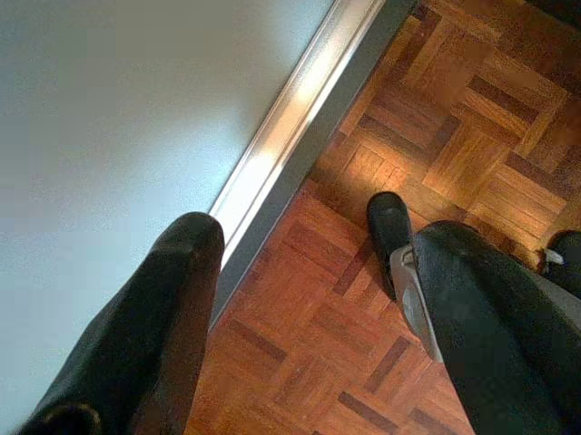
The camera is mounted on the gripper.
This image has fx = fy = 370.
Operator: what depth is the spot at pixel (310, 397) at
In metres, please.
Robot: 0.674
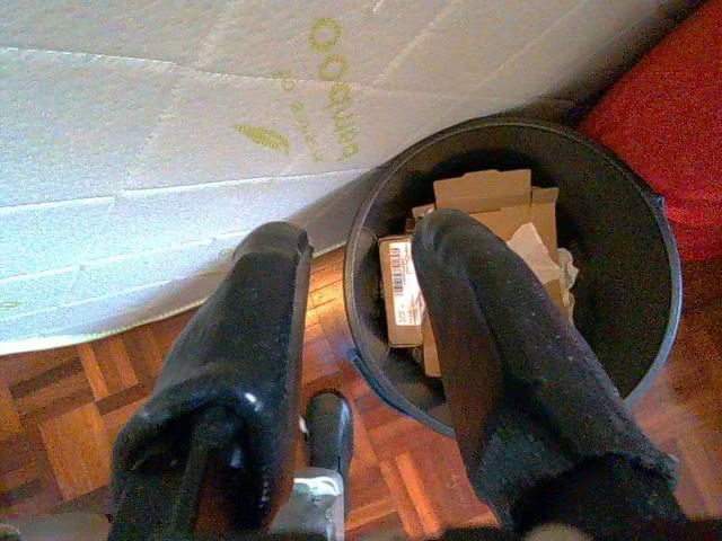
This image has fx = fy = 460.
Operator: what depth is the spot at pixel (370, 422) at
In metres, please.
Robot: 0.646
